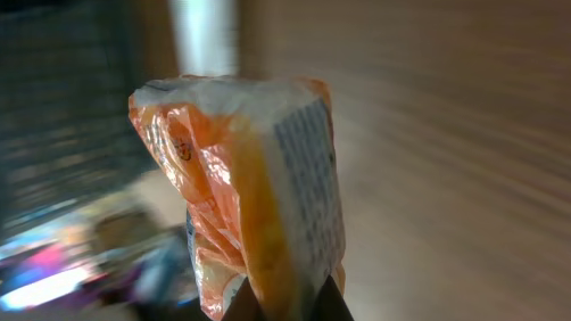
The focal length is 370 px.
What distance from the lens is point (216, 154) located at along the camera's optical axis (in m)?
0.075

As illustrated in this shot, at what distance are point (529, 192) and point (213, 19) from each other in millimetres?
278

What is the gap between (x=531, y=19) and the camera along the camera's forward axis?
16.6cm

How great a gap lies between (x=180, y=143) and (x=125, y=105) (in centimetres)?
58.6

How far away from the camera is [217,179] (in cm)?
7.7

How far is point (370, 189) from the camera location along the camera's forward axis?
0.274 m

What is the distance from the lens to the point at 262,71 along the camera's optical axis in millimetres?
341

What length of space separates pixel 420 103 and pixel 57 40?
53.3 centimetres

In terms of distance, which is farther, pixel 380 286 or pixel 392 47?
pixel 380 286

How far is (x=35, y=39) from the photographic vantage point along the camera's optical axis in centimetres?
51.4

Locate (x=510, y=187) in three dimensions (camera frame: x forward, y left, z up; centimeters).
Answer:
(19.4, -11.8, -1.4)

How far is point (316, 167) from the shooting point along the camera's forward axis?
0.265 ft

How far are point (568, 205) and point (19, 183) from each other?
653 mm

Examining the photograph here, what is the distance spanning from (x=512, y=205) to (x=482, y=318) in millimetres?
81

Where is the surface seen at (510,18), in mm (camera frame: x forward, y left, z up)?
(173, -106, 67)

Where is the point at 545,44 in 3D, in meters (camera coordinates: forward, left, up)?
(0.165, -0.116, 0.052)

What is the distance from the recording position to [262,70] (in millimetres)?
340

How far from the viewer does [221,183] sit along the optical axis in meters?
0.076

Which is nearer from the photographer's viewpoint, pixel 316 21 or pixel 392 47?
pixel 392 47

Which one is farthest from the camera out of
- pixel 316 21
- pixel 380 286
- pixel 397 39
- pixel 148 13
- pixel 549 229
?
pixel 148 13

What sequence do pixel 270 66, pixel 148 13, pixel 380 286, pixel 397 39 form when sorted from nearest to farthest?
pixel 397 39 < pixel 380 286 < pixel 270 66 < pixel 148 13

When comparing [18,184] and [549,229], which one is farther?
[18,184]

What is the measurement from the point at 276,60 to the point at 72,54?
392 mm
